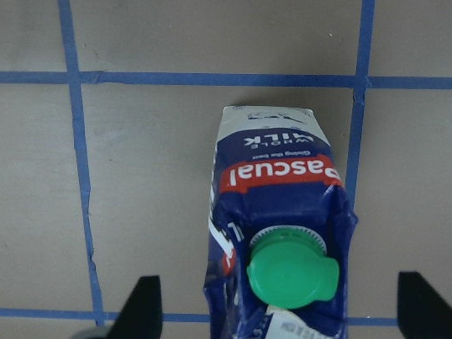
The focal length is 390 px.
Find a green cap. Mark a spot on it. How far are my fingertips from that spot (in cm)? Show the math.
Where the fingertips would meet: pixel (277, 284), depth ≈ 16.0 cm
Green cap: pixel (291, 273), depth ≈ 15.0 cm
Ahead = object depth - fingertip depth = 15.0 - 16.0 = -1.0 cm
Right of the fingertips ≈ 0.5 cm
Down from the fingertips ≈ -0.8 cm
Distance = √(ahead² + right² + down²) = √((-1.0)² + 0.5² + (-0.8)²) = 1.4 cm
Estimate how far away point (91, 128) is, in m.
0.336
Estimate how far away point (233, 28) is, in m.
0.309
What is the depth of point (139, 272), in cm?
37.7
